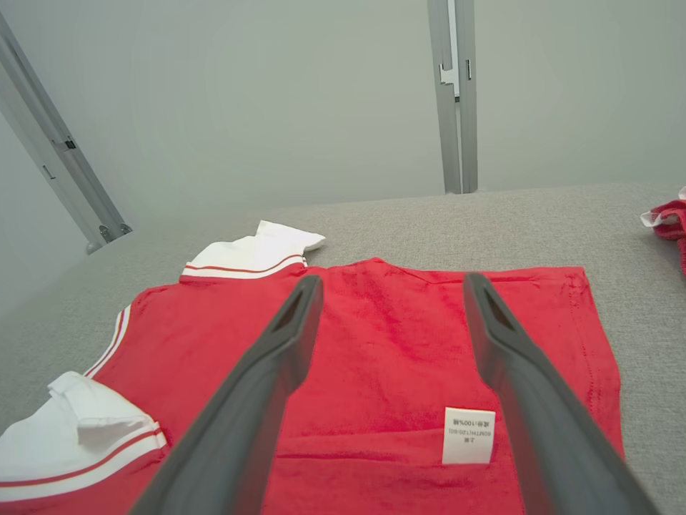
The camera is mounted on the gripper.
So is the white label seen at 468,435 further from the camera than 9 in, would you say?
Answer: nope
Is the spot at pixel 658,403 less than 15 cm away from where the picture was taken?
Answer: nope
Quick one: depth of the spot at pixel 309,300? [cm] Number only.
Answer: 9.7
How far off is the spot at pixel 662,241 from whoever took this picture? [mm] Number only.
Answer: 292
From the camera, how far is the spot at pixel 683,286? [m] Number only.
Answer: 0.245
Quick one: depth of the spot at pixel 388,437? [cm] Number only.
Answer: 21.0
